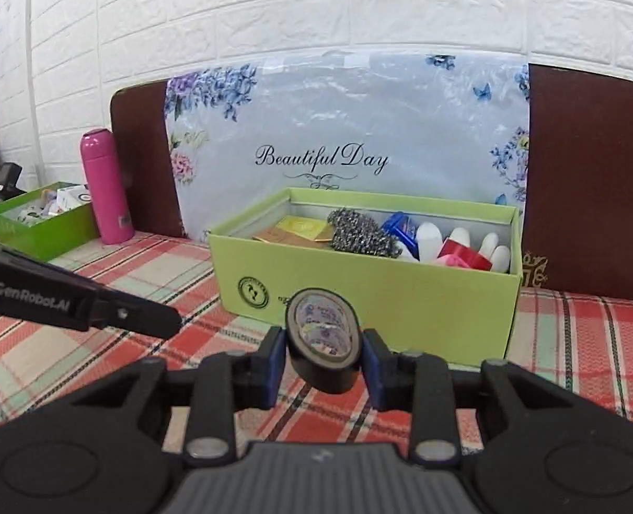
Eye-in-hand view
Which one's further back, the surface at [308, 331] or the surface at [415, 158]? the surface at [415, 158]
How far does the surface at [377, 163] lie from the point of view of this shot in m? 0.425 meters
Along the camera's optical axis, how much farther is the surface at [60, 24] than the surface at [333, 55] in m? 0.186 meters
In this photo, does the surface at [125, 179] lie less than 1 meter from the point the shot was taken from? yes
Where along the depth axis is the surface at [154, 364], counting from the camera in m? 0.087 meters
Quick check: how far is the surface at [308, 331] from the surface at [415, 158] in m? 0.317 meters
